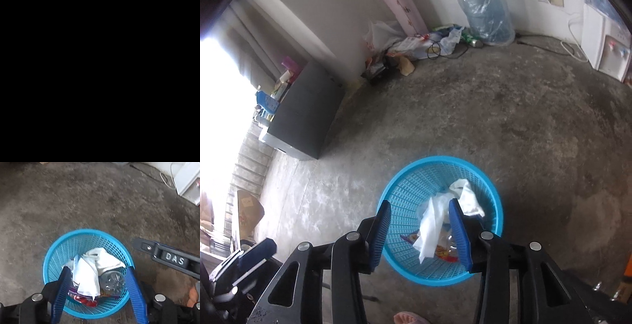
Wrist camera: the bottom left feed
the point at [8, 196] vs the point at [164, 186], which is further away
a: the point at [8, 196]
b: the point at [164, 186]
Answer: b
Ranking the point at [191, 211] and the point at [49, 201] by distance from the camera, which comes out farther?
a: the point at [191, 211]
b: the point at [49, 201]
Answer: a
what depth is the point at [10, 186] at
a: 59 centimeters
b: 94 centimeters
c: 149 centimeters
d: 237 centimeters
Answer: a
